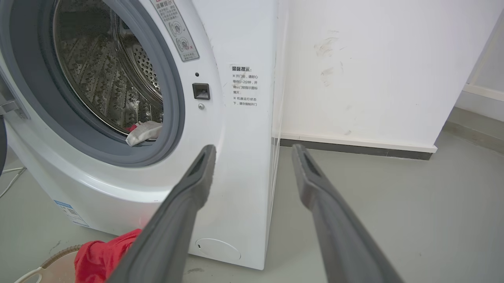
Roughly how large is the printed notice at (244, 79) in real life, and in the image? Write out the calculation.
Physical size ≈ 5.1 cm
Edge pixels: (244, 64), (244, 107)
Size in the image = 107 − 64 = 43 px
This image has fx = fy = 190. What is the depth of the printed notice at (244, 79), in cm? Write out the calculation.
Distance from the camera = focal length × physical size ÷ size in the image = 190 × 5.1 ÷ 43 = 22.5 cm
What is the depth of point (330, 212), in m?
0.07
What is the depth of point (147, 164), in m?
0.37
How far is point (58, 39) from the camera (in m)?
0.38
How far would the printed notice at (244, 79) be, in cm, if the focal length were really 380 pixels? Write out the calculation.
Distance from the camera = focal length × physical size ÷ size in the image = 380 × 5.1 ÷ 43 = 45.1 cm
